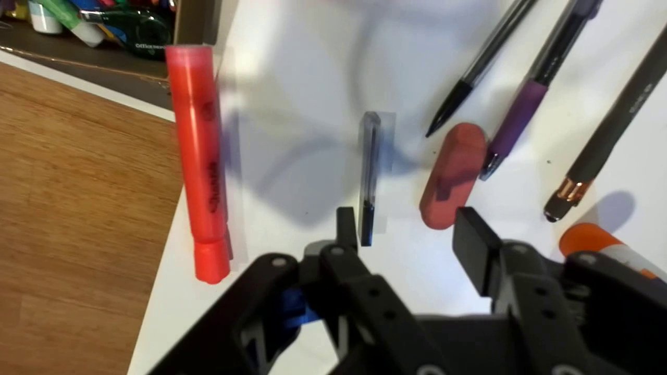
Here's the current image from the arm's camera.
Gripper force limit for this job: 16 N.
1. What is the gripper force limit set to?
16 N
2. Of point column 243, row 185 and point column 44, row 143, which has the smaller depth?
It's point column 243, row 185.
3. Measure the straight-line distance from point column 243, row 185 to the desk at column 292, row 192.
About 27 mm, straight-line.
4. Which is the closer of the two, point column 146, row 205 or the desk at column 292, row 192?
Pretty sure it's the desk at column 292, row 192.
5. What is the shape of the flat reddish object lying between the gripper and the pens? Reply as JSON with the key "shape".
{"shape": "elongated oval"}
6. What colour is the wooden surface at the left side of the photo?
The wooden surface is brown.
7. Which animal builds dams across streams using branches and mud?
The beaver
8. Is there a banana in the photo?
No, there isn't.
